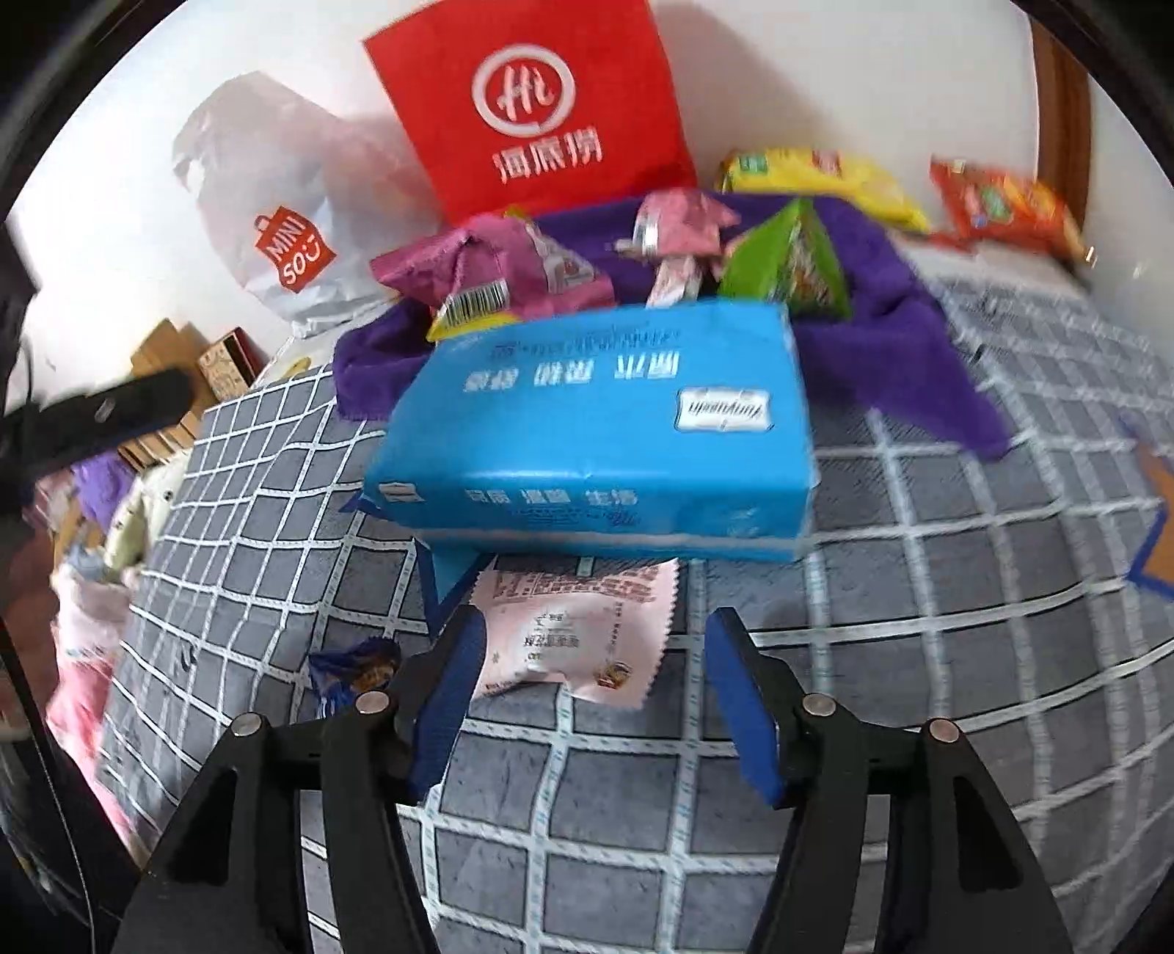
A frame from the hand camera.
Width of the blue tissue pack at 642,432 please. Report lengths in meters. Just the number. 0.093
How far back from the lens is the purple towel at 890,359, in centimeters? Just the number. 15.7
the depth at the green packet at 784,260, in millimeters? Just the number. 175
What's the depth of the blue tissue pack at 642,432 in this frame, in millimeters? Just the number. 129
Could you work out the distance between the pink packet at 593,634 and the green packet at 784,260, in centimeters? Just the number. 18.1
